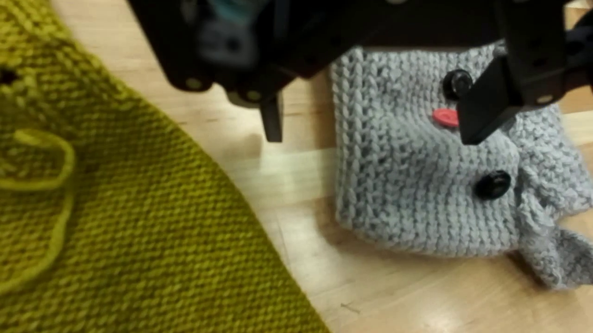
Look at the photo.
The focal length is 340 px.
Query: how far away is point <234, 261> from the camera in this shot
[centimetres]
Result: Approximately 14.4 centimetres.
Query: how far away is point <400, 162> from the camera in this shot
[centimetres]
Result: Approximately 17.3 centimetres.
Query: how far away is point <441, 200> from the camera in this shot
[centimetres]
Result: Approximately 18.1 centimetres.
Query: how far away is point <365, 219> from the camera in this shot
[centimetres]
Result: Approximately 16.5 centimetres.
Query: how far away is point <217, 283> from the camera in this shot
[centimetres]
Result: Approximately 13.9 centimetres.
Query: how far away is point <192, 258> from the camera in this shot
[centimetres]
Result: Approximately 13.8 centimetres.
